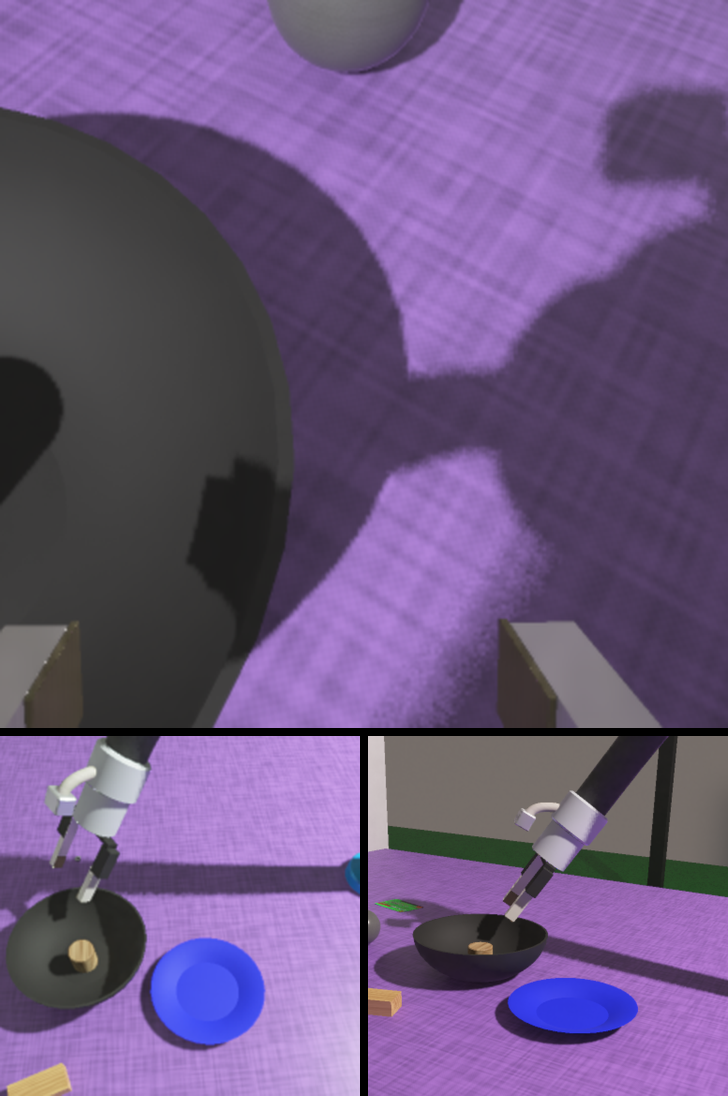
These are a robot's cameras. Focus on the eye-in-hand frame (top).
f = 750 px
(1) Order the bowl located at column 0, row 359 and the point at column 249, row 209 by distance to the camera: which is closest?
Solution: That would be the bowl located at column 0, row 359.
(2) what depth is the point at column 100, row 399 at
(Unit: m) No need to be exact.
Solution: That's 0.19 m.
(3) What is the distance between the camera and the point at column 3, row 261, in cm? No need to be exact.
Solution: Roughly 20 cm from the viewpoint.
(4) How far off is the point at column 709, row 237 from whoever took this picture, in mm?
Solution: Looks like 258 mm.
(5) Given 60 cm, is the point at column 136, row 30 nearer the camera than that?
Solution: Yes.
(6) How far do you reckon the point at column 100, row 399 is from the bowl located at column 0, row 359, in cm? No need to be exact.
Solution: I'd say 3 cm.
